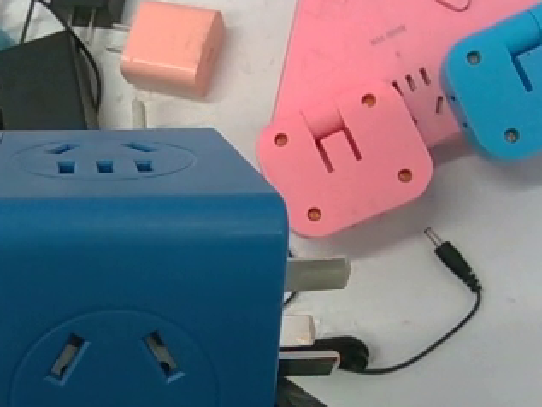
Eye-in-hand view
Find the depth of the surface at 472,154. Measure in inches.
15.1 in
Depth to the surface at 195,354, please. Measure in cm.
10.5 cm
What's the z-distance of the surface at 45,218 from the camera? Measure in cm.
9.7 cm
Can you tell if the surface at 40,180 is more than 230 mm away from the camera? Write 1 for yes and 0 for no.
0
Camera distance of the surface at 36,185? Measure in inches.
4.2 in
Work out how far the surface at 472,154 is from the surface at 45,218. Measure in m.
0.311 m
